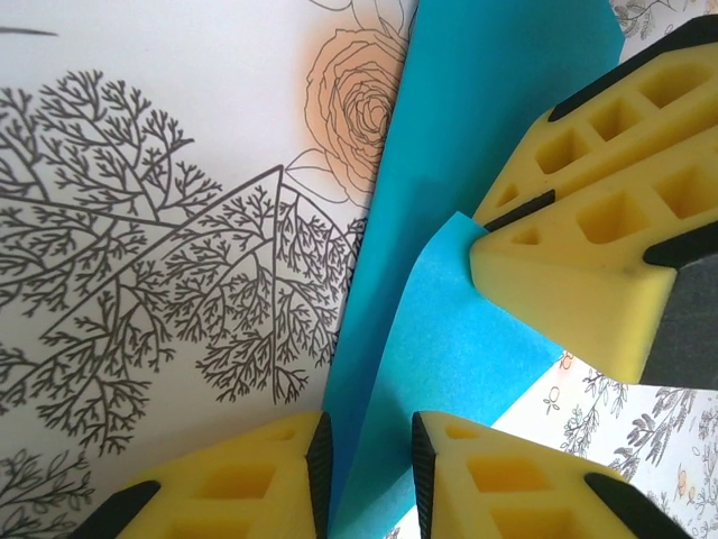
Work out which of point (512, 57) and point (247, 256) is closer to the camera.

point (247, 256)

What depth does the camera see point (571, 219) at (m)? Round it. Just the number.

0.08

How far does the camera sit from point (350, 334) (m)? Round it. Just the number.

0.10

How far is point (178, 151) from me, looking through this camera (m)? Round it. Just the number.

0.08

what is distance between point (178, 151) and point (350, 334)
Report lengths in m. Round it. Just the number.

0.05

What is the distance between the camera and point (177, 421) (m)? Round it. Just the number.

0.08

